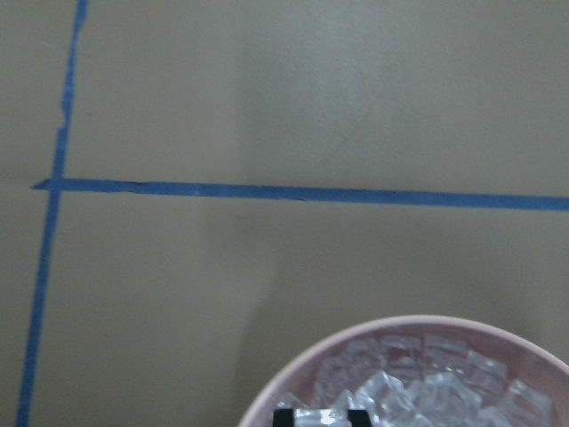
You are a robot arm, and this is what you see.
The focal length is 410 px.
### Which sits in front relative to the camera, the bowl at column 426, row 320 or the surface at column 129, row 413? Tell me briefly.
The bowl at column 426, row 320, it seems.

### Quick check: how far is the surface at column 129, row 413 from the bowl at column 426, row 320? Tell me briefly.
The distance is about 22.3 centimetres.

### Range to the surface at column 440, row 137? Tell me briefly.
Somewhere near 30.6 centimetres.

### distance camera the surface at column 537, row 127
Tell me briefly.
The depth is 30.2 centimetres.

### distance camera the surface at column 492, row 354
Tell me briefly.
Somewhere near 22.2 centimetres.

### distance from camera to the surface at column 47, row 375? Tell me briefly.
About 30.0 centimetres.

